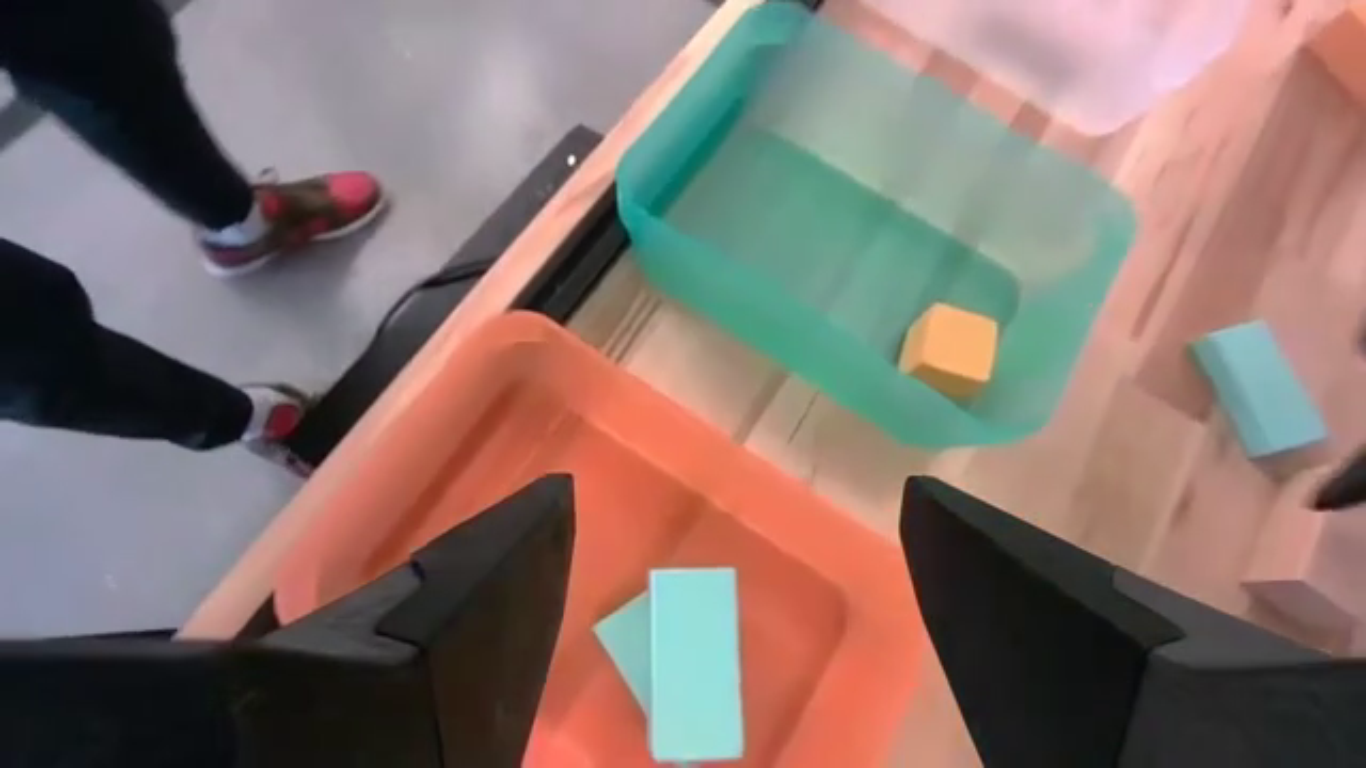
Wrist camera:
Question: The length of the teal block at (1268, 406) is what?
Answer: It measures roughly 0.059 metres.

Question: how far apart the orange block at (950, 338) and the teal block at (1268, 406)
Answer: That's roughly 0.159 metres.

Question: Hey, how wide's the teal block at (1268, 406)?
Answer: I'd say 0.035 metres.

